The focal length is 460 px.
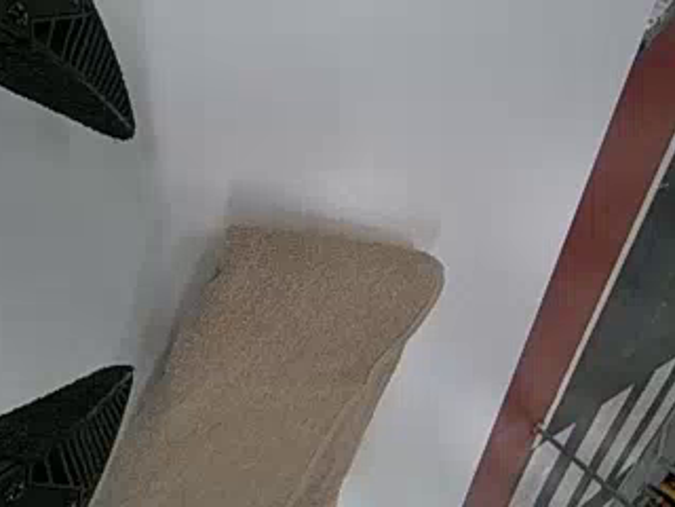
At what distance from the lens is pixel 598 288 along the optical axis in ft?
8.97

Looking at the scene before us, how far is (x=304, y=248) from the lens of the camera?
0.27 metres

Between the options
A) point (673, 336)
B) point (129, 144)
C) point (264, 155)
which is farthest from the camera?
point (673, 336)

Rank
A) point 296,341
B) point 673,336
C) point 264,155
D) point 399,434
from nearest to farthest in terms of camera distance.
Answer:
point 264,155
point 296,341
point 399,434
point 673,336

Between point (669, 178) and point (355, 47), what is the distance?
9.818 ft

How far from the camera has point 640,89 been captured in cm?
203.9

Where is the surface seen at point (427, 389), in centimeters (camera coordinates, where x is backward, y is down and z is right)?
(-45.3, 13.3, 8.7)

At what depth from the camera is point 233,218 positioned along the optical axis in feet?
0.81

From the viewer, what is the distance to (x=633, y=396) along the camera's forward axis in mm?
4260

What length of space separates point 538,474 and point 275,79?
14.414 ft

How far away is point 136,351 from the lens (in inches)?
9.83

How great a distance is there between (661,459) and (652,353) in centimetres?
357.6

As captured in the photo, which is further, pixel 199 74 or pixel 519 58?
pixel 519 58

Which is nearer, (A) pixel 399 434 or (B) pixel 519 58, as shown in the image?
(B) pixel 519 58

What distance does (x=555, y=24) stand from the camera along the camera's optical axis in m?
0.32

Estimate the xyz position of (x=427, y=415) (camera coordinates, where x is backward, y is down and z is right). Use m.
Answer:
(-0.478, 0.167, 0.092)

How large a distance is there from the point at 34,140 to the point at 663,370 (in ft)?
18.04

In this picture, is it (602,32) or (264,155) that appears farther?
(602,32)

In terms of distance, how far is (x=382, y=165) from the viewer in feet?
0.95

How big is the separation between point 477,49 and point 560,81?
0.10 m

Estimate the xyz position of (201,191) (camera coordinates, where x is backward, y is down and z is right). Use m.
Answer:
(-0.229, -0.032, -0.069)

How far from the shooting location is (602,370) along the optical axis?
11.202 feet
